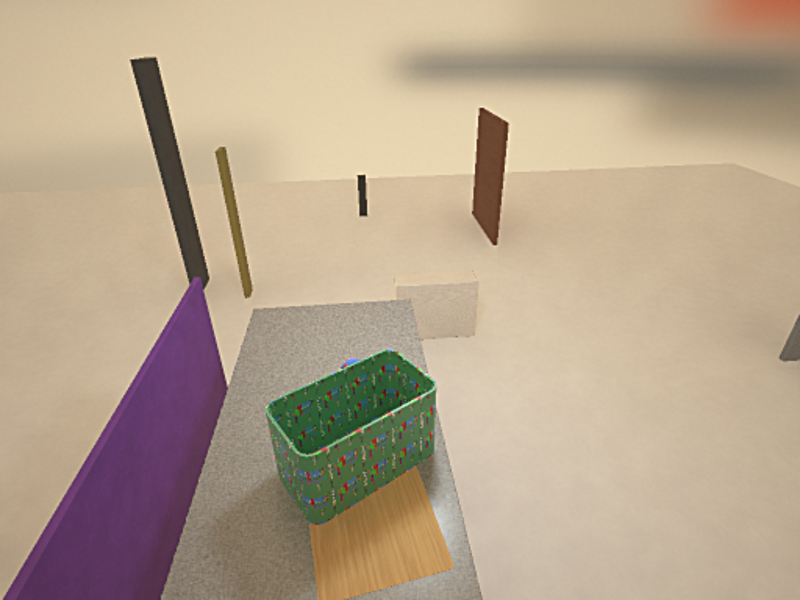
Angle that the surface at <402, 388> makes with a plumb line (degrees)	0
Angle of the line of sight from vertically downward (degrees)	60
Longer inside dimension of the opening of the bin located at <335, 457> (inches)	13
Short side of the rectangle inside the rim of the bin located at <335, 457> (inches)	7
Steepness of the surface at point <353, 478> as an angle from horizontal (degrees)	90
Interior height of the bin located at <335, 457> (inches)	7
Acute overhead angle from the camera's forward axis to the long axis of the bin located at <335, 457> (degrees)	53
